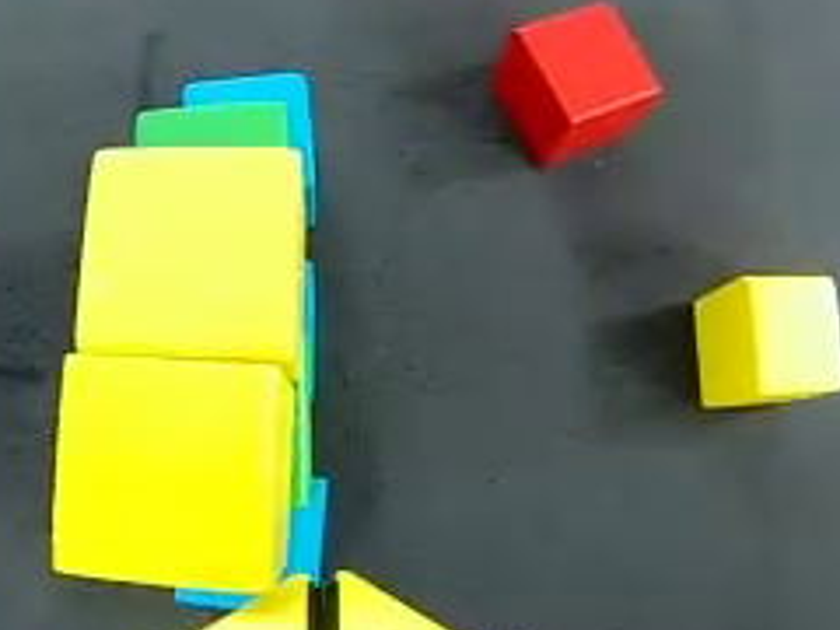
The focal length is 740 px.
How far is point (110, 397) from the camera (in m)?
0.10
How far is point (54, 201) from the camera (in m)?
0.20
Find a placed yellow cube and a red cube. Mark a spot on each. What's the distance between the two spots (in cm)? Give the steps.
Placed yellow cube: pixel (190, 271), depth ≈ 9.8 cm
Red cube: pixel (579, 85), depth ≈ 17.1 cm
Difference in the image plane ≈ 9.6 cm
Depth difference = 17.1 - 9.8 = 7.3 cm
Distance = √(difference in the image plane² + depth difference²) = √(9.6² + 7.3²) = 12.1 cm
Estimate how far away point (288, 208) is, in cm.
10.1
